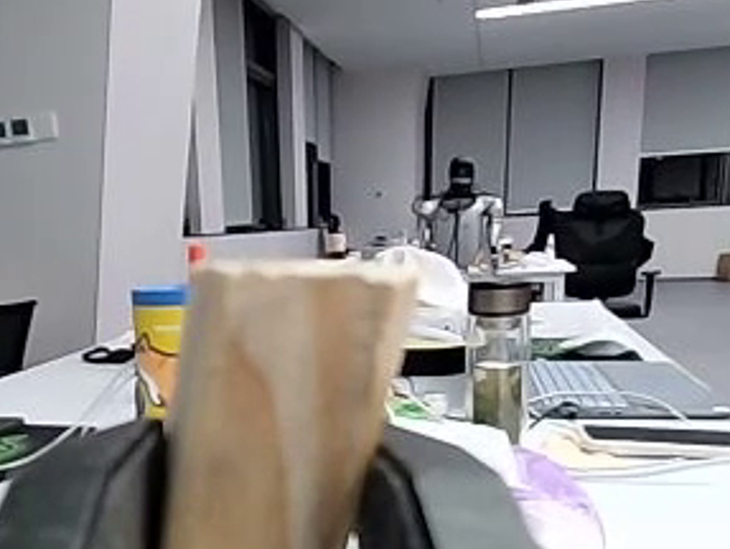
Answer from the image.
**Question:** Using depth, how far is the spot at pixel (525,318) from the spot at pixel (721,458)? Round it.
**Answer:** 23 centimetres

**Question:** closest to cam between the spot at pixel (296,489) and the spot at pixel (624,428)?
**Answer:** the spot at pixel (296,489)

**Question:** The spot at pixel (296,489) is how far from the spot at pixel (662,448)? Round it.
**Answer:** 81 centimetres

